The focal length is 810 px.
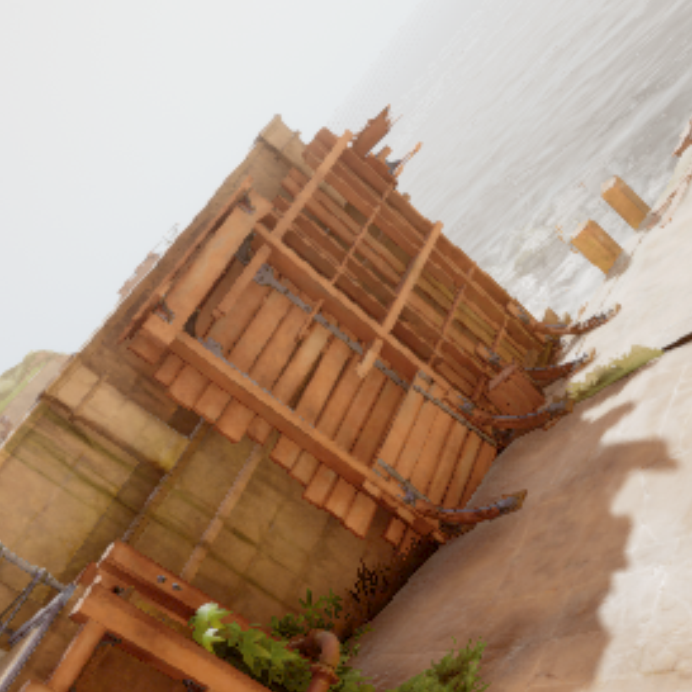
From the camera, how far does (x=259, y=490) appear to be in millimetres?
9372

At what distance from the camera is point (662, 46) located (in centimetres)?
3340

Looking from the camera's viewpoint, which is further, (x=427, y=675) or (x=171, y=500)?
(x=171, y=500)

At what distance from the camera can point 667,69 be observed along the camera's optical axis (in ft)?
101

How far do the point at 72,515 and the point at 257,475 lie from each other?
2.11 meters

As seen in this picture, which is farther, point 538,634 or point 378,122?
point 378,122

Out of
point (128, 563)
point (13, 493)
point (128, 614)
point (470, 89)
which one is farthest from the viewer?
point (470, 89)

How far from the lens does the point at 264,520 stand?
30.2 ft

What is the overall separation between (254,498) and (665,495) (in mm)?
4545

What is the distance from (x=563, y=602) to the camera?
22.9 ft

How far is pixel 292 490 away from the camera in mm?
9610

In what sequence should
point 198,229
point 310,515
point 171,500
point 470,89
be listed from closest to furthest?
point 171,500, point 310,515, point 198,229, point 470,89

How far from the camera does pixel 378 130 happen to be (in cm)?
1297

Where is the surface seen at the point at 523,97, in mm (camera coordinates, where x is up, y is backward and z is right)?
(14830, -51960, 11081)

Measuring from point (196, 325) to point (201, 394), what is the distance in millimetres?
861

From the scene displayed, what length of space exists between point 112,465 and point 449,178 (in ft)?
159

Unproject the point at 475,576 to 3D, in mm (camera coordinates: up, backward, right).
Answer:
(-2514, -8421, 1403)

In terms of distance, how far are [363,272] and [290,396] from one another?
2.40 m

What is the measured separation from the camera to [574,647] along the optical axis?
6303 mm

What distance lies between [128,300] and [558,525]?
548cm

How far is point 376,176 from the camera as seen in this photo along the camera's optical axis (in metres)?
12.6

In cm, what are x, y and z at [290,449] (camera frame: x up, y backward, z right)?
(-128, -967, -64)

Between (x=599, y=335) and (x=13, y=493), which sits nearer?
(x=13, y=493)
